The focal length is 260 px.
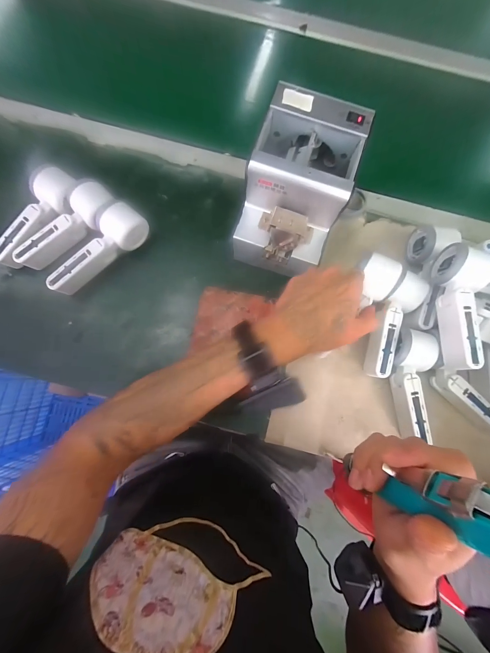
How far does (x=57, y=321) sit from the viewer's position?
38.4 centimetres

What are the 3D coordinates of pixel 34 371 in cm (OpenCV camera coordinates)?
(-28.7, 6.1, 35.4)

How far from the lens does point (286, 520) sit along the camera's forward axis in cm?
44.5

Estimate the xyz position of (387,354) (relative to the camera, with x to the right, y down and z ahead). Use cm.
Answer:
(20.0, 3.9, 36.5)

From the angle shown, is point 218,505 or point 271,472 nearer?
point 218,505

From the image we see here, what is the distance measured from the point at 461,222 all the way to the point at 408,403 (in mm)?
328

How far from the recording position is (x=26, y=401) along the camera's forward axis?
848mm

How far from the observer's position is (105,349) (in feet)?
1.282

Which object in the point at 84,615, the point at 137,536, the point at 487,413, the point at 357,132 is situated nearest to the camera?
the point at 84,615

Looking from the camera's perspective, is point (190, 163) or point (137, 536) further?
point (190, 163)

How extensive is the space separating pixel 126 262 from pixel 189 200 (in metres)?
0.151

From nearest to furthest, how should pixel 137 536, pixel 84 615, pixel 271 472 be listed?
pixel 84 615 < pixel 137 536 < pixel 271 472

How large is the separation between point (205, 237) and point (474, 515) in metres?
0.429

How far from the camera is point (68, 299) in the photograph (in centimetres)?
39.7

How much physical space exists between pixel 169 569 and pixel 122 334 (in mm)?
292

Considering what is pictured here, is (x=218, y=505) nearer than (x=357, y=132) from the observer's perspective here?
No

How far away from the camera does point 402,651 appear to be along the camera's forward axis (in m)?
0.250

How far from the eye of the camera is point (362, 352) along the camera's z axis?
399mm

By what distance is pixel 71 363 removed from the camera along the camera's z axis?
1.226 feet

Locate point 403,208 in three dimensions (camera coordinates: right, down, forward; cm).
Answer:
(26.9, -20.2, 44.2)

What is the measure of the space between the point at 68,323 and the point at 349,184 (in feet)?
1.385

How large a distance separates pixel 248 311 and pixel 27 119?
19.19 inches

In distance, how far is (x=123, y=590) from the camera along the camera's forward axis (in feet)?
0.656
